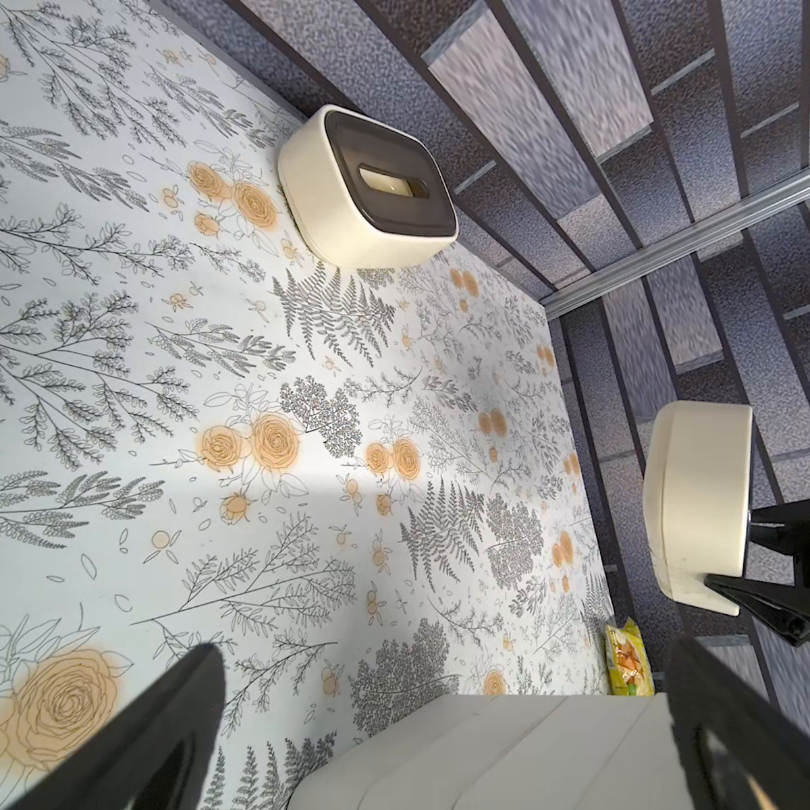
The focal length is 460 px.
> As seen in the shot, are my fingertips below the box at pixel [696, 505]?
yes
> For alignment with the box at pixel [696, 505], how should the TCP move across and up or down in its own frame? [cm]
19.4 cm to the right / 13.3 cm down
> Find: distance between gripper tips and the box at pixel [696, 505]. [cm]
31.6 cm
